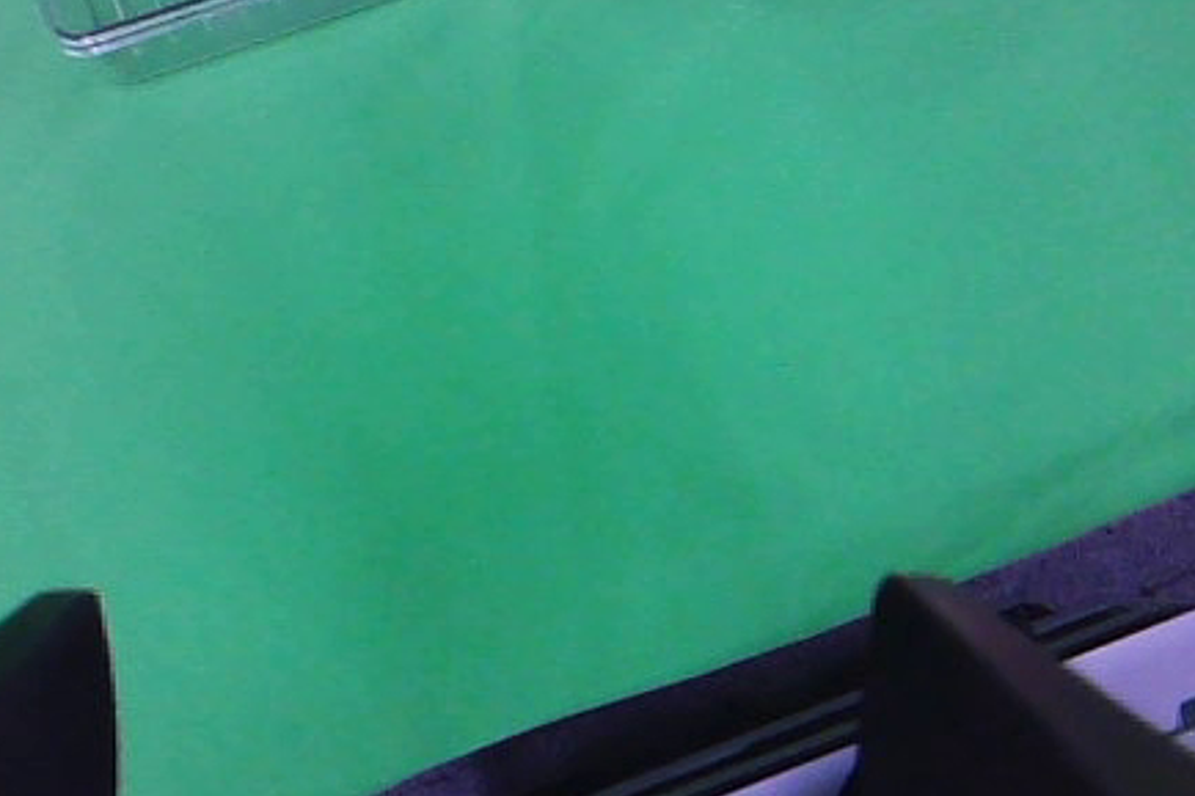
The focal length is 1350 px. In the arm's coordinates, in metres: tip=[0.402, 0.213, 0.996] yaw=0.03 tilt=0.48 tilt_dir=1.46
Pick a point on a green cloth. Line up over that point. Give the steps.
Green cloth: pixel (480, 356)
Going straight down, the gripper lands at: (397, 535)
Gap right in the image ≈ 0.023 m
Gap up in the image ≈ 0.051 m
Image right, in the arm's axes = (cos(yaw), sin(yaw)) = (cos(0.03), sin(0.03)) = (1.000, 0.030)
Image up, in the arm's axes = (-sin(yaw), cos(yaw)) = (-0.030, 1.000)
Move = gap right · image right + gap up · image up = 0.023 · (1.000, 0.030) + 0.051 · (-0.030, 1.000) = (0.021, 0.052) m
New position = tip + move = (0.402, 0.213) + (0.021, 0.052) = (0.423, 0.265) m
Length of the move = √(0.021² + 0.052²) = 0.056 m
Lined up before moving (within 0.02 m)? 0.056 ≥ 0.02, so no
